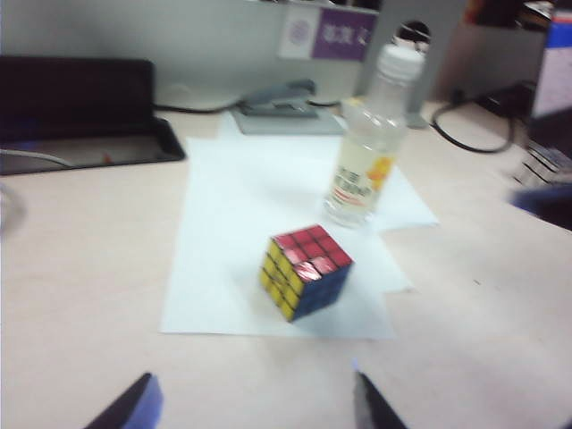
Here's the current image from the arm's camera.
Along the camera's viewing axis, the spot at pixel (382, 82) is 40 centimeters out.
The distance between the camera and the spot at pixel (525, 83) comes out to 98 centimeters.
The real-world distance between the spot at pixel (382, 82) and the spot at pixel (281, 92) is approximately 29 centimeters.
